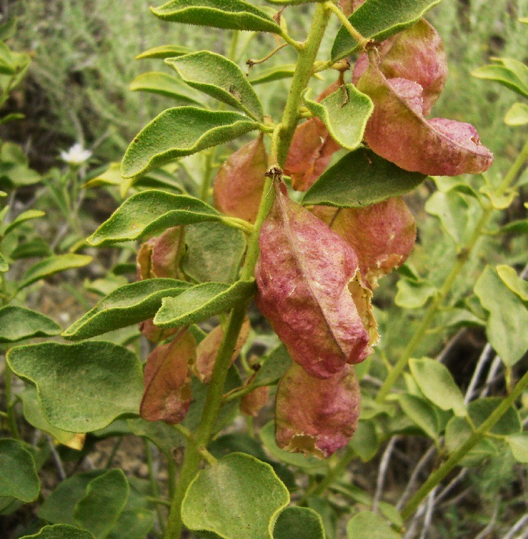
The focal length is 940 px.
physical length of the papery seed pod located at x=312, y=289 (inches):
1.5
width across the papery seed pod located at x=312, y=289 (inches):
0.8
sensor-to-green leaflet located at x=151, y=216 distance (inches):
7.7
